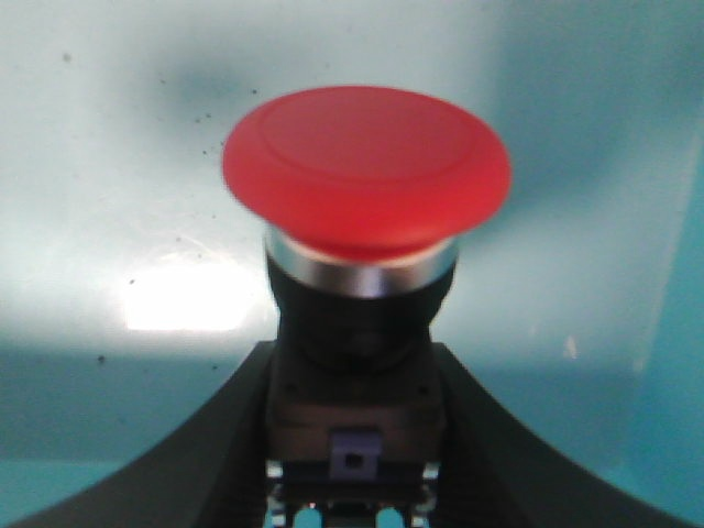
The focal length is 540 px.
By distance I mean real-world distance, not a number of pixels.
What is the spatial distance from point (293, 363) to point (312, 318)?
12mm

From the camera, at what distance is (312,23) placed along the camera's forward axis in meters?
0.14

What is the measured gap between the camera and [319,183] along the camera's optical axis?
0.07 metres

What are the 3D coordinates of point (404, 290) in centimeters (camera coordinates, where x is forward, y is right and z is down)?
(8.0, 0.8, 0.6)

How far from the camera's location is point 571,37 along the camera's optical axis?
147 millimetres

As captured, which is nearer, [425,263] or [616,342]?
[425,263]

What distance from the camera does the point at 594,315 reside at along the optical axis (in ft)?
0.57

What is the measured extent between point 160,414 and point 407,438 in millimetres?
115

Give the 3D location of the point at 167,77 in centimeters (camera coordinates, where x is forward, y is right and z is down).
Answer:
(14.4, -4.8, -4.6)

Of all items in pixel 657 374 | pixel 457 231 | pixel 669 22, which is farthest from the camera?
pixel 657 374

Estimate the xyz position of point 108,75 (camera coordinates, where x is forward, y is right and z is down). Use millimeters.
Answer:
(143, -63, -46)

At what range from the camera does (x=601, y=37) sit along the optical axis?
0.484 feet

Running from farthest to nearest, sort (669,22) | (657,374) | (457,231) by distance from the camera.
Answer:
(657,374) > (669,22) > (457,231)

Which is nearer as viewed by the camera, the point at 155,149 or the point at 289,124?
the point at 289,124

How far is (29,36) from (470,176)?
0.408ft

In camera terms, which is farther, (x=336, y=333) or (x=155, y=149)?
(x=155, y=149)

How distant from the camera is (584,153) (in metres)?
0.16

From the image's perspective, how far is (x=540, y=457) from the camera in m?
0.07

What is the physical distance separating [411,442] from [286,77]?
0.329ft

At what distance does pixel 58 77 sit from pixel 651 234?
0.571 feet

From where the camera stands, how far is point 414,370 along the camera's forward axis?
9.2 centimetres

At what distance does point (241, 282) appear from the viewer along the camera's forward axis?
16.3 centimetres

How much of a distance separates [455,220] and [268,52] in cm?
9.2
